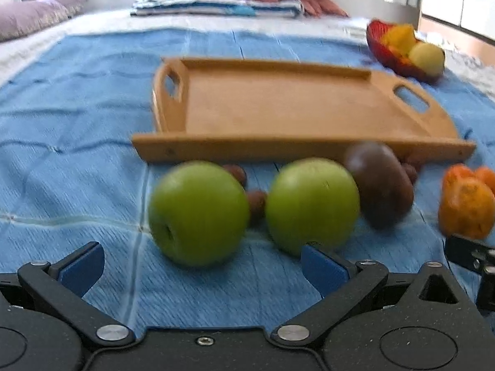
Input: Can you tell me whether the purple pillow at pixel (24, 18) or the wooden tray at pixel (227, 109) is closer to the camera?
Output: wooden tray
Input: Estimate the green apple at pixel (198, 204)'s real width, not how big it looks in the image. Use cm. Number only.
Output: 5.4
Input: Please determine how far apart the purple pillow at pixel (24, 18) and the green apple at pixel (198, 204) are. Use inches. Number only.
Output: 52.6
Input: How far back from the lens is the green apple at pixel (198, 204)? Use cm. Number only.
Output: 15.4
